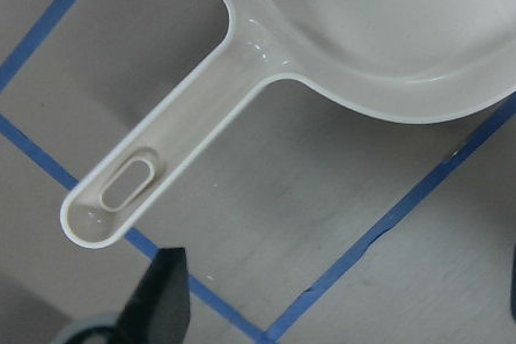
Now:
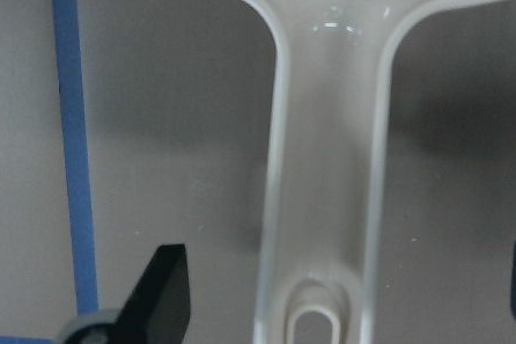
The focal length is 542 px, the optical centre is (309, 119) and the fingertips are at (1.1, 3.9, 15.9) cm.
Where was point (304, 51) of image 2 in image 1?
[235, 49]
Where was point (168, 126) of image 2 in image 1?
[133, 25]
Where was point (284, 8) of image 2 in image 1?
[241, 23]
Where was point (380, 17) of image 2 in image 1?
[280, 62]
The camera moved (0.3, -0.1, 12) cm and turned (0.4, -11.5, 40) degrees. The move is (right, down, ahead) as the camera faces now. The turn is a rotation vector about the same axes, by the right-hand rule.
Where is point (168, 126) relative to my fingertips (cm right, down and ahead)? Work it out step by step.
Match in image 1: (133, 25)
Lens distortion: small
Corrected for the turn = (133, 25) rotated by (-0.4, 11.5, -40) degrees = (223, 126)
Parallax in x = 223 - 168 = 55 px
Pixels from centre = 223 - 309 = -86 px
Depth = (focal length · move right - pixels from centre · move ahead) / parallax = (542 · 0.3 - (-86) · 12) / 55 = (162.6 - (-1032)) / 55 = 1194.6 / 55 = 21.7 cm
Right of the camera = (x - centre x) · depth / focal length = (168 - 309) · 21.7 / 542 = -5.6 cm
Down from the camera = (y - centre y) · depth / focal length = (126 - 119) · 21.7 / 542 = 0.3 cm
From the fingertips = (right, down, depth) - fingertips = (-5.6, 0.3, 21.7) - (1.1, 3.9, 15.9) = (-6.7, -3.6, 5.8) cm
Between the fingers? no
